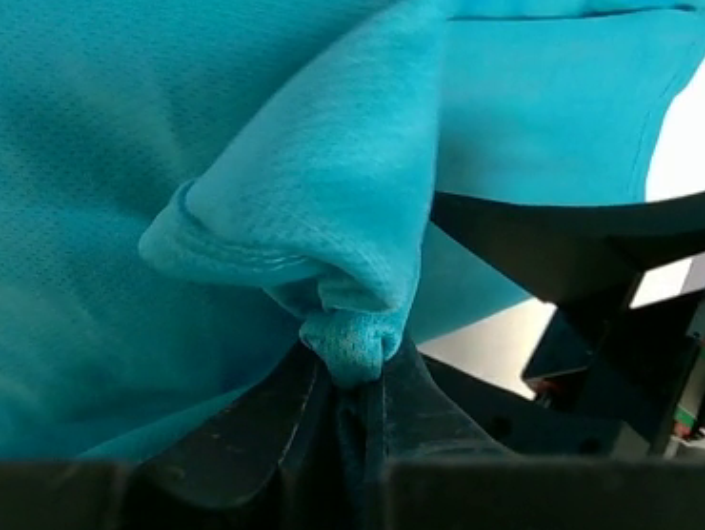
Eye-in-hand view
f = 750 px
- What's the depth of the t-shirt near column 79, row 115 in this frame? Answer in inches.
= 6.5
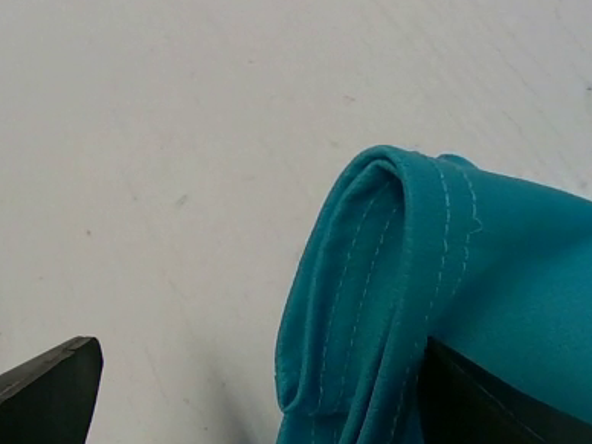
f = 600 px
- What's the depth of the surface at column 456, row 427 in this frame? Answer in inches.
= 4.5
